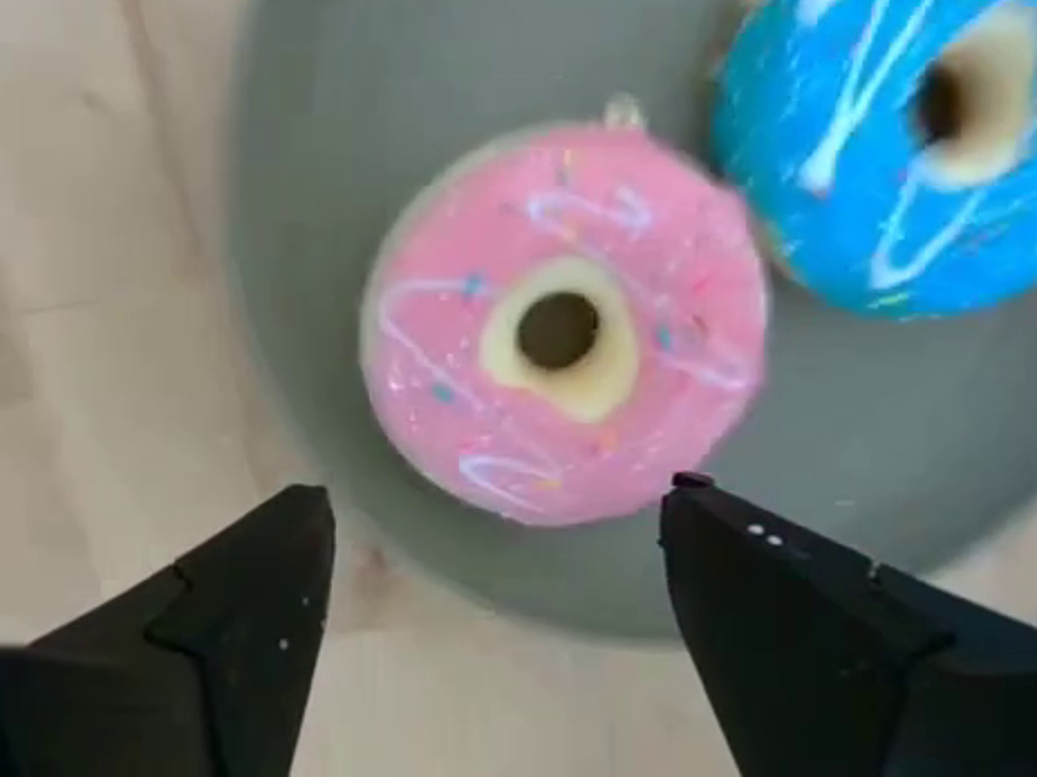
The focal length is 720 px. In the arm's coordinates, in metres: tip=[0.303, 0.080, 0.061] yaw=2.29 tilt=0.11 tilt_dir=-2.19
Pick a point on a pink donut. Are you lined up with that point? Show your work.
Pink donut: at (563, 325)
Spot straight below the gripper: (488, 437)
Gap right in the image ≈ 0.014 m
Gap up in the image ≈ 0.020 m
Image right, in the arm's axes = (cos(yaw), sin(yaw)) = (cos(2.29), sin(2.29)) = (-0.659, 0.752)
Image up, in the arm's axes = (-sin(yaw), cos(yaw)) = (-0.752, -0.659)
Move = gap right × image right + gap up × image up = 0.014 × (-0.659, 0.752) + 0.020 × (-0.752, -0.659) = (-0.024, -0.003) m
Target = tip + move = (0.303, 0.080) + (-0.024, -0.003) = (0.279, 0.077) m
Distance to move = √((-0.024)² + (-0.003)²) = 0.024 m
Lined up (within 0.02 m)? 0.024 ≥ 0.02, so no
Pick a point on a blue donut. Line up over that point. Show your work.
Blue donut: at (928, 128)
Spot straight below the gripper: (488, 437)
Gap right in the image ≈ 0.078 m
Gap up in the image ≈ 0.057 m
Image right, in the arm's axes = (cos(yaw), sin(yaw)) = (cos(2.29), sin(2.29)) = (-0.659, 0.752)
Image up, in the arm's axes = (-sin(yaw), cos(yaw)) = (-0.752, -0.659)
Move = gap right × image right + gap up × image up = 0.078 × (-0.659, 0.752) + 0.057 × (-0.752, -0.659) = (-0.094, 0.021) m
Target = tip + move = (0.303, 0.080) + (-0.094, 0.021) = (0.209, 0.101) m
Distance to move = √((-0.094)² + 0.021²) = 0.096 m
Lined up before moving (within 0.02 m)? 0.096 ≥ 0.02, so no
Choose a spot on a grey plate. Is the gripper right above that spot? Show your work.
Grey plate: at (381, 106)
Spot straight below the gripper: (488, 437)
Gap right in the image ≈ -0.023 m
Gap up in the image ≈ 0.062 m
Image right, in the arm's axes = (cos(yaw), sin(yaw)) = (cos(2.29), sin(2.29)) = (-0.659, 0.752)
Image up, in the arm's axes = (-sin(yaw), cos(yaw)) = (-0.752, -0.659)
Move = gap right × image right + gap up × image up = -0.023 × (-0.659, 0.752) + 0.062 × (-0.752, -0.659) = (-0.031, -0.058) m
Target = tip + move = (0.303, 0.080) + (-0.031, -0.058) = (0.272, 0.022) m
Distance to move = √((-0.031)² + (-0.058)²) = 0.066 m
Lined up (within 0.02 m)? 0.066 ≥ 0.02, so no
